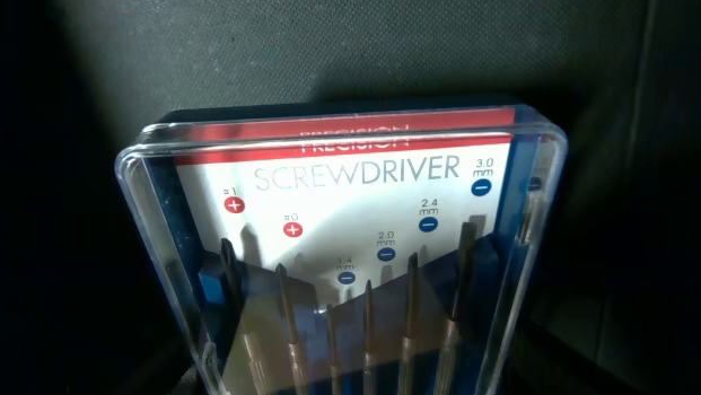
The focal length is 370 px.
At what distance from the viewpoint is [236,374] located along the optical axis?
9.3 centimetres

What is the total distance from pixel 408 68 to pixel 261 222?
5.1 cm

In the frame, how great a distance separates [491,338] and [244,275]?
0.057 meters

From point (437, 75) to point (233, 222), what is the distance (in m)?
0.060

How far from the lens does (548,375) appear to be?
0.205ft

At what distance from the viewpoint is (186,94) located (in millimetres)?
98

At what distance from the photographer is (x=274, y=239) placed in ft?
0.261

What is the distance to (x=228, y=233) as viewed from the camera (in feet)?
0.257

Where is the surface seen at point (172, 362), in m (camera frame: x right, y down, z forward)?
(-0.033, 0.030, 0.066)

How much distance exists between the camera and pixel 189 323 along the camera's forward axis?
80 mm

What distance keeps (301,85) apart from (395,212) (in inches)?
1.66

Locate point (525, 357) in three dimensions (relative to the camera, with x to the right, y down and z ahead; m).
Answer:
(0.033, 0.030, 0.069)

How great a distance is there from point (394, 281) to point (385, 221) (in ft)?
0.053

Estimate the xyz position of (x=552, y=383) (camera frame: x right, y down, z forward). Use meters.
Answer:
(0.034, 0.031, 0.061)

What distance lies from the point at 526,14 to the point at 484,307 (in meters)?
0.068

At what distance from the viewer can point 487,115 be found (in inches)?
2.73

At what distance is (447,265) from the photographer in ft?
0.275

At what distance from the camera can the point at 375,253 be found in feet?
0.271
